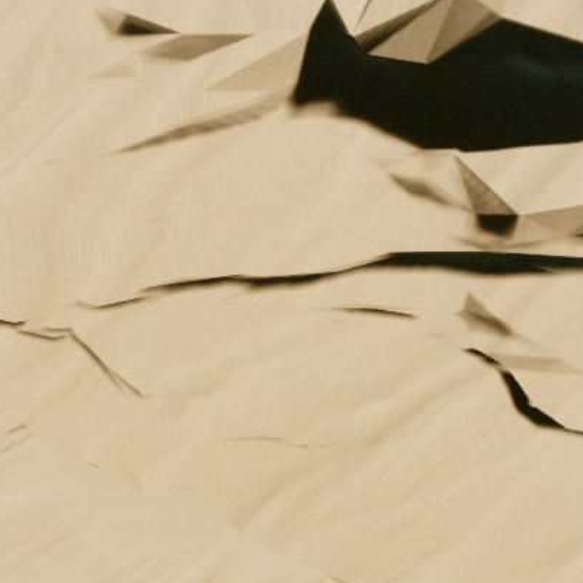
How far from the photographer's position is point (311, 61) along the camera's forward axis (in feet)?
17.0

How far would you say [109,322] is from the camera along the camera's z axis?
6371 millimetres

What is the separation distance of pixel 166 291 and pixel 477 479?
5.42 meters

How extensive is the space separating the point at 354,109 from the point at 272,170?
1212 millimetres

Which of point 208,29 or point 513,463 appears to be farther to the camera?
point 513,463

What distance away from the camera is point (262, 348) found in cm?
670

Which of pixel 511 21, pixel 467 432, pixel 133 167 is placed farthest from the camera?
pixel 467 432

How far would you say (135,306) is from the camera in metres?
6.51

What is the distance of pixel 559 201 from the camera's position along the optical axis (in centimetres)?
502

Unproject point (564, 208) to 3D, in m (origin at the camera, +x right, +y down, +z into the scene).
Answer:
(2.87, -0.87, 5.04)

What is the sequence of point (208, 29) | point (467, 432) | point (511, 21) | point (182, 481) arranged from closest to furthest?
point (511, 21) → point (208, 29) → point (182, 481) → point (467, 432)

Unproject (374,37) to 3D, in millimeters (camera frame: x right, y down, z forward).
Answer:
(789, -2459, 4573)

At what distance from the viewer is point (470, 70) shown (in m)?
4.78

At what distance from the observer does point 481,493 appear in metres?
7.11

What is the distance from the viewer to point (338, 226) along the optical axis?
19.0 ft

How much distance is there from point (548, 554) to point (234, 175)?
23.6 ft

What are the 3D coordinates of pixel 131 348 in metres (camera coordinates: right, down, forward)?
(-2.17, 0.77, 6.19)

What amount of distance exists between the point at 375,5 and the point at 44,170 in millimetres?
4239

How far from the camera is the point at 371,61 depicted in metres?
5.23

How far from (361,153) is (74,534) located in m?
19.3

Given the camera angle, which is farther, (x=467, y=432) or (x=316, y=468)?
(x=467, y=432)

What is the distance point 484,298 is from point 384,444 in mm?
2651

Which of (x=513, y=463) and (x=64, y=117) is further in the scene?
(x=513, y=463)
